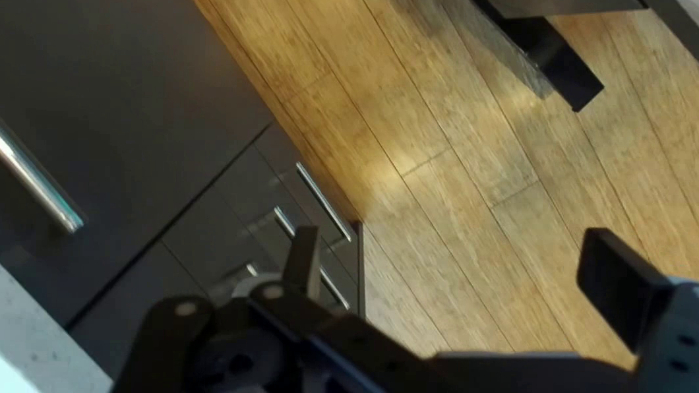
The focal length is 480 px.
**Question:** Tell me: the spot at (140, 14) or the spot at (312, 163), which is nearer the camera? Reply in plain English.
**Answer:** The closer one is the spot at (140, 14).

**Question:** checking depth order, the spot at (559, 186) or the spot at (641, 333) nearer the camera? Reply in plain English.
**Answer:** the spot at (641, 333)

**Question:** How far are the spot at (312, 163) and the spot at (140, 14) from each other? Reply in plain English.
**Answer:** I get 544 mm.

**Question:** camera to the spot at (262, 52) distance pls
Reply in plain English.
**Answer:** About 1059 mm.

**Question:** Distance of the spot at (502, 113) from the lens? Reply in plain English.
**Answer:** Looks like 1094 mm.

